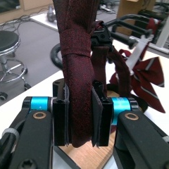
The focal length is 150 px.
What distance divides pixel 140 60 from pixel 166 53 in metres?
1.81

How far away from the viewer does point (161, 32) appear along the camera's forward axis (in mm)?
1819

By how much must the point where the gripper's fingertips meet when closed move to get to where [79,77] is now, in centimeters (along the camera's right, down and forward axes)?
(0.4, -1.1, -3.4)

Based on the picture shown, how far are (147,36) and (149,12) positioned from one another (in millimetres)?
1890

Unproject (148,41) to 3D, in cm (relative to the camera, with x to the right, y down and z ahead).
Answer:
(10.1, -7.0, 26.2)

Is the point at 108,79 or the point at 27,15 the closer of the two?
the point at 108,79

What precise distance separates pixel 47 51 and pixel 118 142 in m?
1.75

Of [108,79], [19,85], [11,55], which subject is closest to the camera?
[108,79]

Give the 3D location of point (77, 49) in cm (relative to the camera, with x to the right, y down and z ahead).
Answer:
(-0.4, -1.8, 8.1)

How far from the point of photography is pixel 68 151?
0.25m

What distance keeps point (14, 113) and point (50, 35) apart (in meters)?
1.87

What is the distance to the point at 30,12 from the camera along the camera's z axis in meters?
2.48

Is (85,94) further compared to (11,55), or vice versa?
(11,55)

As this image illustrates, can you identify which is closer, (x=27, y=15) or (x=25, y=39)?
(x=25, y=39)

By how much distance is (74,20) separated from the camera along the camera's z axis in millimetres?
80

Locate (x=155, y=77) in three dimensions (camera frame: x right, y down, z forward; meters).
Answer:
(0.120, -0.013, 0.284)

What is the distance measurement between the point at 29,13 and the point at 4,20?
0.46 meters

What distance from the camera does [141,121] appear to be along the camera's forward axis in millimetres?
67

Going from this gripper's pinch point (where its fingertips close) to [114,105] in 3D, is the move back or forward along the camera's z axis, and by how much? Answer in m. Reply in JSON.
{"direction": "back", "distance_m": 0.033}

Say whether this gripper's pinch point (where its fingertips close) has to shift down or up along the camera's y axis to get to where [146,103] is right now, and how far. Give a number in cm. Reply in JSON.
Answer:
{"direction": "down", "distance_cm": 3.2}

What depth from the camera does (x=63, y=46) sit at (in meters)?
0.08

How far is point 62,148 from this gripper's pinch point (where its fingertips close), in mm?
172

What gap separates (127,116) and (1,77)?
141.2 centimetres

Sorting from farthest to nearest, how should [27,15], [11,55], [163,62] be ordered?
[27,15]
[11,55]
[163,62]

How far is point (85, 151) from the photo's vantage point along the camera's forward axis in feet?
0.83

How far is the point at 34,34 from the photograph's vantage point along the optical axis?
202.8cm

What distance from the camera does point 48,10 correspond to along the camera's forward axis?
243.6 cm
